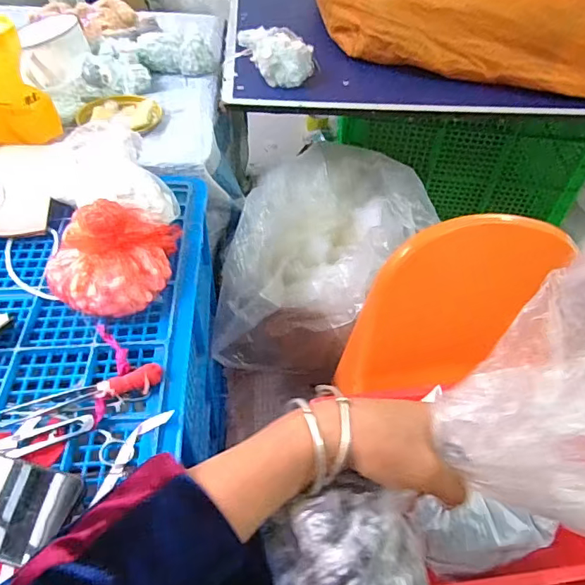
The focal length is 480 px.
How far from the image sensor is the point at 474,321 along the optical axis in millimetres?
618

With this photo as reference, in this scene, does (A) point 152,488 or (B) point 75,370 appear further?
(B) point 75,370

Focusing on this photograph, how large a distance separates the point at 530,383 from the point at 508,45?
0.774 metres

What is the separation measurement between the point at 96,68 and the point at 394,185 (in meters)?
0.619

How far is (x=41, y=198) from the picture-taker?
2.151 ft

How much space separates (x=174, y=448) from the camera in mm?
473

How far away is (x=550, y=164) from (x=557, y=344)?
1.031 m

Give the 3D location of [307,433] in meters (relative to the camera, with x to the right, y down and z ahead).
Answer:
(0.010, 0.092, 0.314)

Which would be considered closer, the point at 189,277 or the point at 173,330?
the point at 173,330

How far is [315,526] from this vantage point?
0.315m

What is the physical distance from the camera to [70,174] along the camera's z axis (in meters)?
0.647

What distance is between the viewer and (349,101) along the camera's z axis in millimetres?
906

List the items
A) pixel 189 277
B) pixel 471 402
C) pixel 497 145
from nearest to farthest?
pixel 471 402
pixel 189 277
pixel 497 145

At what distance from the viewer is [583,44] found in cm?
83.5

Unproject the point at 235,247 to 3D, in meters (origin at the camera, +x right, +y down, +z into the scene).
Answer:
(-0.097, -0.077, 0.823)

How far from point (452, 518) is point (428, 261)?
297 mm

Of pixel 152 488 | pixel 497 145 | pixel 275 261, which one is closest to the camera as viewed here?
pixel 152 488

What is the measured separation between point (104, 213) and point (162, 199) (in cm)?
12.3

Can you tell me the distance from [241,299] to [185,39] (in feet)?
1.731

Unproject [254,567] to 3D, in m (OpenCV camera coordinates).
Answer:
(-0.027, 0.193, 0.337)

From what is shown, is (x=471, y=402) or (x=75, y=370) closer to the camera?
(x=471, y=402)

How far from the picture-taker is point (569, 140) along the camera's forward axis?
114.1 cm

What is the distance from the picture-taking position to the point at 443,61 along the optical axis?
0.921m
